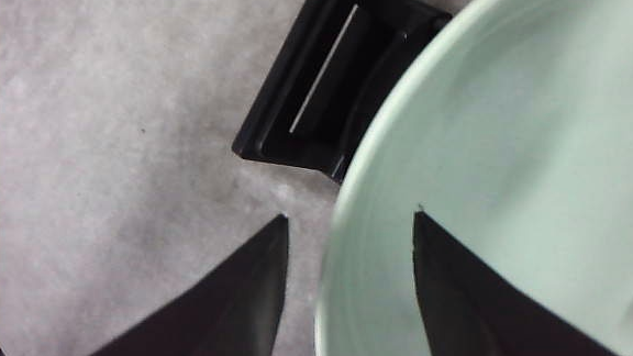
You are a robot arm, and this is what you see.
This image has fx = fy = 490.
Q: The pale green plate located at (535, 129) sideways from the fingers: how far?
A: right by 6.0 centimeters
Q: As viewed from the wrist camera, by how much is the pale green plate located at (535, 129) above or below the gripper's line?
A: up by 0.9 centimeters
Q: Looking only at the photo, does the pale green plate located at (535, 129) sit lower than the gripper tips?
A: no
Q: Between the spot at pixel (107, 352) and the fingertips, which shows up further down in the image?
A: the spot at pixel (107, 352)
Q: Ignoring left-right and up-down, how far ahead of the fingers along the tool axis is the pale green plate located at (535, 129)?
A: 4.4 centimeters
